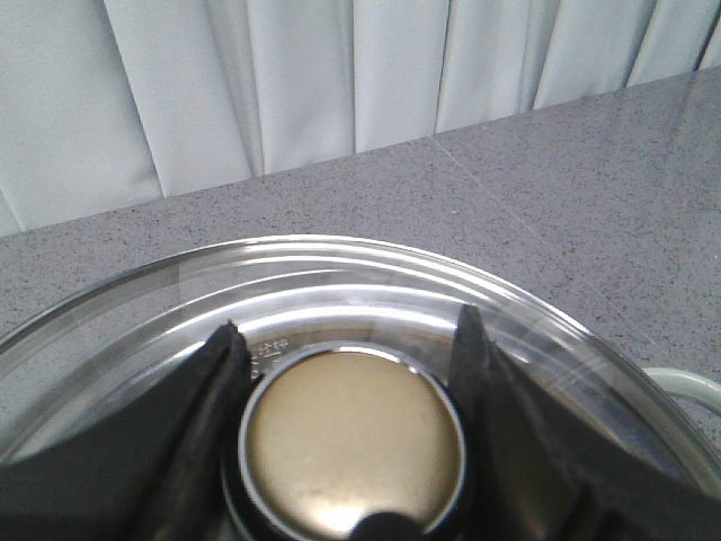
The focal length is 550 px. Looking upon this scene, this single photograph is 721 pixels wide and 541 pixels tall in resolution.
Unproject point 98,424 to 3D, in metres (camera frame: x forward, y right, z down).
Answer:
(0.078, -0.037, 0.025)

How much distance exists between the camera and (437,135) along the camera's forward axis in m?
0.583

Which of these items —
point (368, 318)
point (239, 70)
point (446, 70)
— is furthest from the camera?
point (446, 70)

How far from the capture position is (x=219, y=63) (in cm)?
44.1

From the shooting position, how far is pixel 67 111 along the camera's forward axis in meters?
0.414

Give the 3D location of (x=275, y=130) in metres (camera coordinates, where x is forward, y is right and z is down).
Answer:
(0.504, -0.078, -0.105)

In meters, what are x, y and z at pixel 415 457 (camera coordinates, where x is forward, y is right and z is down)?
(0.092, 0.009, 0.035)

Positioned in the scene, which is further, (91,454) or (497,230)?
(497,230)

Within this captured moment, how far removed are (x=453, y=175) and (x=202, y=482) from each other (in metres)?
0.463

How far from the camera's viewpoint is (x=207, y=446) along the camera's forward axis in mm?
89

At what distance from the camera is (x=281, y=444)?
0.093 meters

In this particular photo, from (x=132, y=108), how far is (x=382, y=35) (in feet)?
0.721

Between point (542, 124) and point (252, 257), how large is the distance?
0.492 meters

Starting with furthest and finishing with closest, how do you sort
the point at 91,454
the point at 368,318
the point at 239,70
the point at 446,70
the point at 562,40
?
the point at 562,40, the point at 446,70, the point at 239,70, the point at 368,318, the point at 91,454

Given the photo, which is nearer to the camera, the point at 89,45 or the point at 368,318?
the point at 368,318

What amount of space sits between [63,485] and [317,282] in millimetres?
134

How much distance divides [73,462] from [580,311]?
374 mm

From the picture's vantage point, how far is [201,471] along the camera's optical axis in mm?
87

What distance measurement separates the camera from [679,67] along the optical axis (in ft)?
2.257

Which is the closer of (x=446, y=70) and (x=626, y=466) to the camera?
(x=626, y=466)

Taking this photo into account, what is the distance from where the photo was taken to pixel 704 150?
556 mm

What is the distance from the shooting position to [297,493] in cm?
8.6

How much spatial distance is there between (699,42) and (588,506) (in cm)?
77.0
